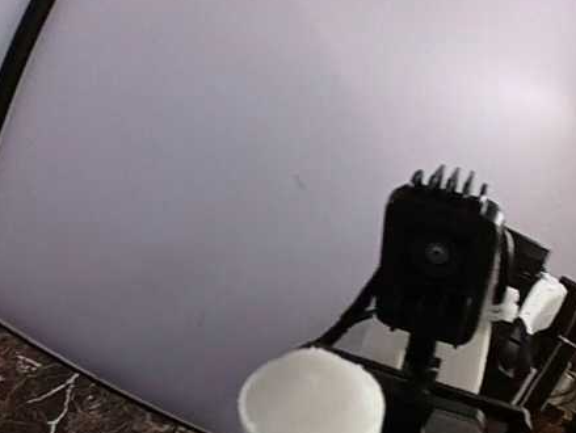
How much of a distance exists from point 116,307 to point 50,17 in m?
0.483

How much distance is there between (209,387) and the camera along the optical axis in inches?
26.52

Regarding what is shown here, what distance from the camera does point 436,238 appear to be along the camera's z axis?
0.433ft

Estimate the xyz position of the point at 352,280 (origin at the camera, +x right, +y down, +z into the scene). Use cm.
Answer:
(9.3, 9.2, 64.7)

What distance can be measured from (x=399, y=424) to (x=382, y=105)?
53.6 centimetres

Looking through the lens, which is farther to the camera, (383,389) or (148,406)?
(148,406)

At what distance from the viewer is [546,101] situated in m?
0.606

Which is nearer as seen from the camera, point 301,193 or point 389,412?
point 389,412

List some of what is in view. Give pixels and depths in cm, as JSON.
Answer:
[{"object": "stick", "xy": [310, 432], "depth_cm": 5.7}, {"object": "pale wall", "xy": [219, 125], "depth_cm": 62.7}]

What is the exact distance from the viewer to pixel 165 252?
0.651 m

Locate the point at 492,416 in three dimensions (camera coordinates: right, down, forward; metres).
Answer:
(0.079, 0.077, 0.150)

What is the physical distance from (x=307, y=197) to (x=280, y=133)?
0.099 m

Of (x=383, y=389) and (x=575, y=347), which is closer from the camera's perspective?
(x=383, y=389)

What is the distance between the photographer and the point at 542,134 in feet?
2.007

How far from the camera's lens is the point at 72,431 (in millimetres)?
482

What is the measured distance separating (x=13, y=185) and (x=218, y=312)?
40.1 cm

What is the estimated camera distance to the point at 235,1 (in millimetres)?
606

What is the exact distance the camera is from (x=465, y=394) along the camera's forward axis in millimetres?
158
